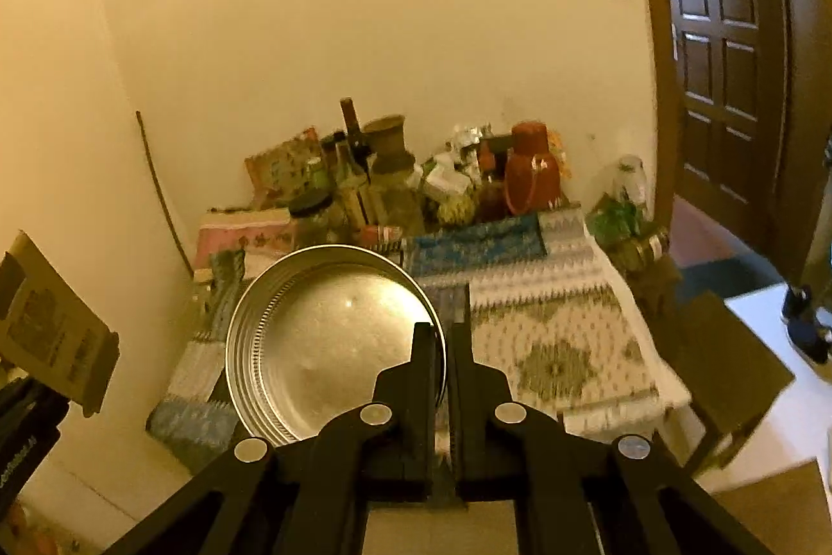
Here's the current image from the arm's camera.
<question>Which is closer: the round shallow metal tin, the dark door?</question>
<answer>Between the round shallow metal tin and the dark door, the one more in the foreground is the round shallow metal tin.</answer>
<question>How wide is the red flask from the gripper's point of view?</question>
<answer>The real-world width of the red flask is close to 97 mm.</answer>
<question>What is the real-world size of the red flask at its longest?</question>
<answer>The overall length of the red flask works out to 157 mm.</answer>
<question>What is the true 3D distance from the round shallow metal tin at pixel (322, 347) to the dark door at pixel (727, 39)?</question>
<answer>The vector from the round shallow metal tin to the dark door has a length of 1894 mm.</answer>
